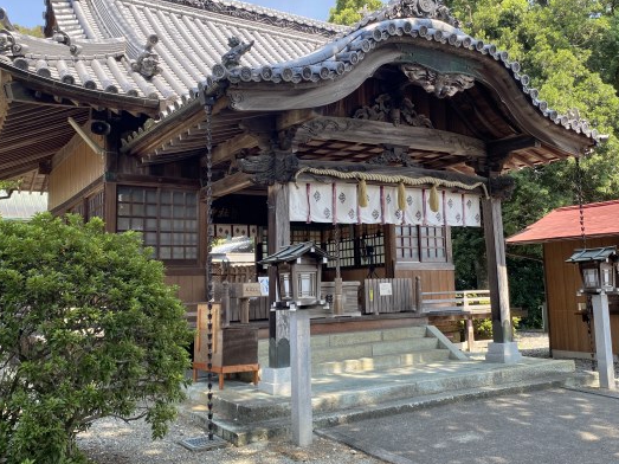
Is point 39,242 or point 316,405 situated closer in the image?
point 39,242

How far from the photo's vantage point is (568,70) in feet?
56.4

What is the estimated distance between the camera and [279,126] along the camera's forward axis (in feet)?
27.4

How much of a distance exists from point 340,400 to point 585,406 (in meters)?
3.56

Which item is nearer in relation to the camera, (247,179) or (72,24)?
(247,179)

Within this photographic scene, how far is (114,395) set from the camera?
451 centimetres

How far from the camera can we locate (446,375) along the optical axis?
29.4 ft

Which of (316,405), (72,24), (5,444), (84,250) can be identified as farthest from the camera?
(72,24)

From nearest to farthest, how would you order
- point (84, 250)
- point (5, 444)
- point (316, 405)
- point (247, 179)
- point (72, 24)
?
point (5, 444)
point (84, 250)
point (316, 405)
point (247, 179)
point (72, 24)

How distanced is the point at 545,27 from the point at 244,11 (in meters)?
10.2

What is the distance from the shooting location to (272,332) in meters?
8.33

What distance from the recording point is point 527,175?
16.8 m

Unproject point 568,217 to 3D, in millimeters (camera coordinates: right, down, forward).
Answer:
(6559, -372, 14039)

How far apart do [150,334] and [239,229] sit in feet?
36.8

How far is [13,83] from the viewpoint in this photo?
28.3 feet

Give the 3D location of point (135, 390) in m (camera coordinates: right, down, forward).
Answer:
(-1.40, 1.28, 4.74)

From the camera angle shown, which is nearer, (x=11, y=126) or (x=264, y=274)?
(x=11, y=126)

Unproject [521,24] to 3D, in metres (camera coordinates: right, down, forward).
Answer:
(7.29, -7.15, 18.97)

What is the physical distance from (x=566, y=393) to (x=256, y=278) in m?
6.72

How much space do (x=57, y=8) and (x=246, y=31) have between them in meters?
5.08

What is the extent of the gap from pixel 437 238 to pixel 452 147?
214 inches

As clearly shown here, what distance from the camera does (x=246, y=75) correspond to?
705 centimetres

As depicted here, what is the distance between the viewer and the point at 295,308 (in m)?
6.77
